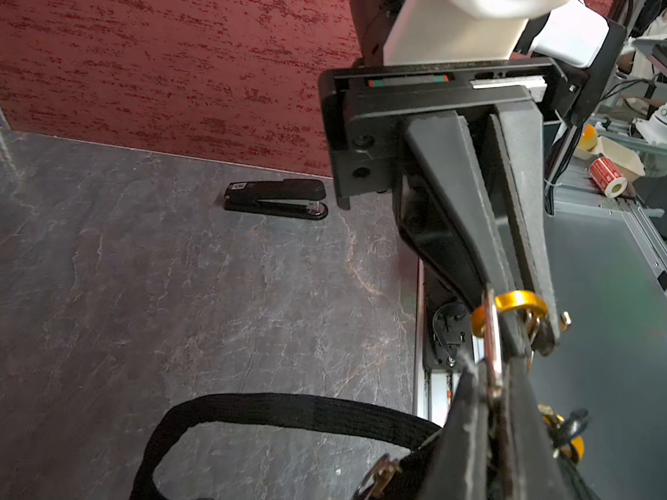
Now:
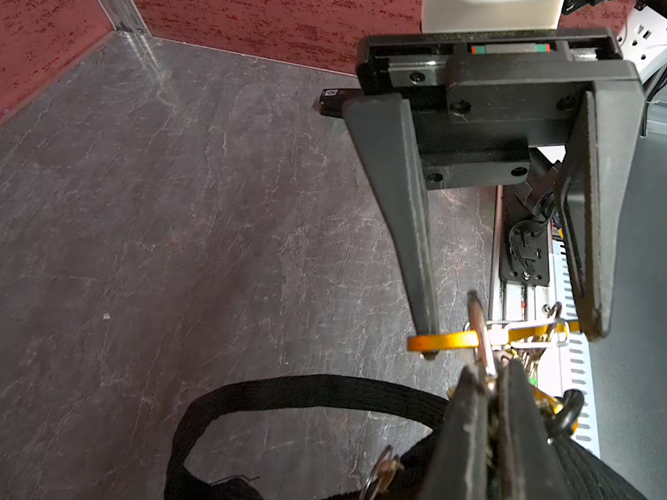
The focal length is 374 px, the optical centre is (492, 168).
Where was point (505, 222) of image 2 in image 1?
[427, 309]
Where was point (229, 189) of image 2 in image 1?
[101, 300]
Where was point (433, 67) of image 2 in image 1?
moved
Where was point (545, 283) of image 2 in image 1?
[470, 367]
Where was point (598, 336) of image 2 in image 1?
moved
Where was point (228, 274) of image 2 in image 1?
[89, 406]
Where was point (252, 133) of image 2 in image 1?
[137, 234]
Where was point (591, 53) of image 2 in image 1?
moved
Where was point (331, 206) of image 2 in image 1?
[233, 309]
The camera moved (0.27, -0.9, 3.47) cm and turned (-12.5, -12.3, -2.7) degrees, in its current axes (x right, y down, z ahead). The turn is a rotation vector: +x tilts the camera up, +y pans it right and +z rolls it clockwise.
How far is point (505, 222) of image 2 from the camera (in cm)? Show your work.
In image 1: (427, 309)
Lens distortion: small, but non-square pixels can throw off triangulation
Depth by eye ~ 56.3 cm
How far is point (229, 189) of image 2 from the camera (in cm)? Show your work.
In image 1: (101, 300)
Lens distortion: small, but non-square pixels can throw off triangulation
Depth by eye ~ 52.6 cm
